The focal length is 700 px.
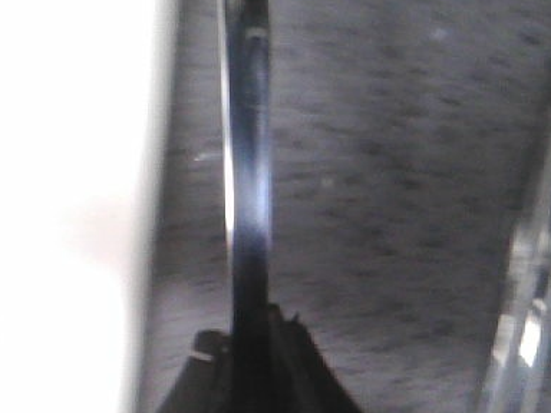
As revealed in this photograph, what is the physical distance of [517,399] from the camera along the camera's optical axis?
7.20 inches

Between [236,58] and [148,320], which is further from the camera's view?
[148,320]

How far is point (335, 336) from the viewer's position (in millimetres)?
178

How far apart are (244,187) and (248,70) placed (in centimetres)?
1.9

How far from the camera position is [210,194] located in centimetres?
16.8

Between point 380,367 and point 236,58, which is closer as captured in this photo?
point 236,58

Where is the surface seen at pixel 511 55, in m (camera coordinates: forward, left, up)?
(0.164, -0.054, 0.034)

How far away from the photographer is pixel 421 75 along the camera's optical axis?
164 mm

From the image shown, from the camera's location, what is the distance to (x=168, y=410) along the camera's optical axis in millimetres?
87

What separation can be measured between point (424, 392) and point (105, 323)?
0.081 meters

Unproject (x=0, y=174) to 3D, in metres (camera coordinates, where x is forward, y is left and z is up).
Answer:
(0.163, 0.064, 0.008)

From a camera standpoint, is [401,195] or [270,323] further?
[401,195]

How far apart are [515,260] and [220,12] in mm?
92

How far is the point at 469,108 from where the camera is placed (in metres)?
0.166

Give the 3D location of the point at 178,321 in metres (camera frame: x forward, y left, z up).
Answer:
(0.175, 0.024, -0.029)

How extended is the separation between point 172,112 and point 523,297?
3.77 inches

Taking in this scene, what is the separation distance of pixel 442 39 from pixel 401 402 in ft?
0.295

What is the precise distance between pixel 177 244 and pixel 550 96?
94 millimetres

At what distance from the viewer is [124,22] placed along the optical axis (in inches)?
6.15

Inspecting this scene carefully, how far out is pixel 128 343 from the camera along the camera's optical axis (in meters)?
0.173

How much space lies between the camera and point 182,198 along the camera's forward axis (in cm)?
16.8
